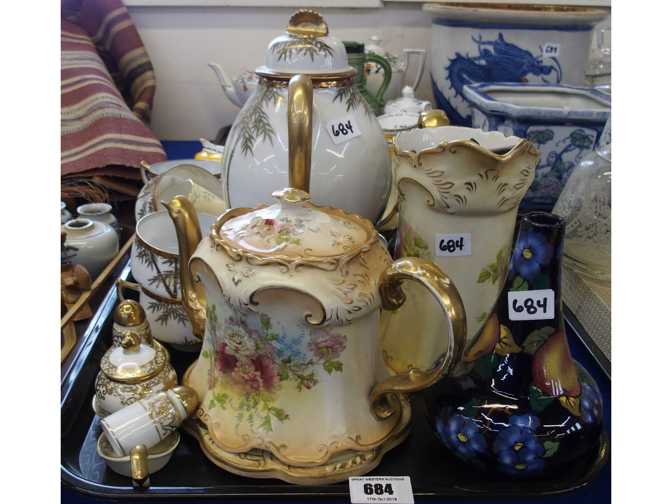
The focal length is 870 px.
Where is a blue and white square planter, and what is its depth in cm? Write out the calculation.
Position in the image: (543, 127)
Edge pixels: (466, 85), (583, 155)
Size in pixels = √((583 − 466)² + (155 − 85)²) = 136 px
Actual size ≈ 15.6 cm
Distance = focal length × actual size / size in pixels = 870 × 15.6 / 136 = 99.8 cm
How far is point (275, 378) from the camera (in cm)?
61.3
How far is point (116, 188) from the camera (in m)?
1.213
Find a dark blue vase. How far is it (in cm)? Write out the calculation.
Position in the image: (521, 375)
Edge pixels: (509, 478), (543, 214)
Size in pixels = √((543 − 509)² + (478 − 214)²) = 266 px
Actual size ≈ 18.6 cm
Distance = focal length × actual size / size in pixels = 870 × 18.6 / 266 = 60.8 cm
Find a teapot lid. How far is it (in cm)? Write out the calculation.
Position in the image: (294, 229)
Edge pixels: (216, 226), (374, 230)
Size in pixels = √((374 − 216)² + (230 − 226)²) = 158 px
Actual size ≈ 11.3 cm
Distance = focal length × actual size / size in pixels = 870 × 11.3 / 158 = 62.2 cm
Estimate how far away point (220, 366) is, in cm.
63.7
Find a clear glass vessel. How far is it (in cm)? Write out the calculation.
Position in the image: (589, 211)
Edge pixels: (585, 273), (609, 115)
Size in pixels = √((609 − 585)² + (273 − 115)²) = 160 px
Actual size ≈ 16.2 cm
Distance = focal length × actual size / size in pixels = 870 × 16.2 / 160 = 88.1 cm
